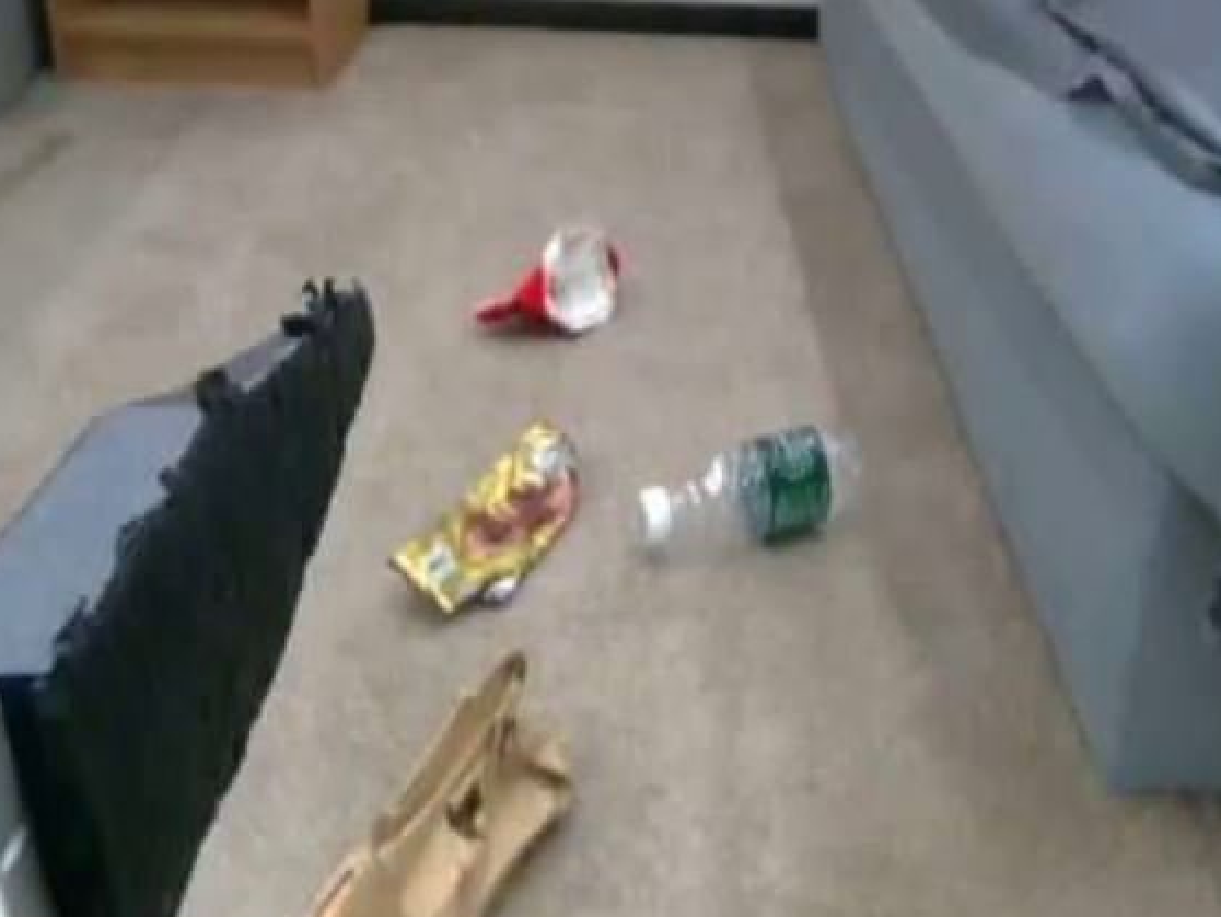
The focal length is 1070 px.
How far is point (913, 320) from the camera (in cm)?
114.7
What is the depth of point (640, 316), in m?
1.127
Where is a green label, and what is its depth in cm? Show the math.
Location: (784, 467)
Endpoints: (743, 495), (830, 474)
Apparent span = √((830 − 743)² + (495 − 474)²) = 89 px
Physical span ≈ 7.0 cm
Depth = focal length × physical span / apparent span = 1070 × 7.0 / 89 = 84.2 cm
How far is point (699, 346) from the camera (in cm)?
108.3
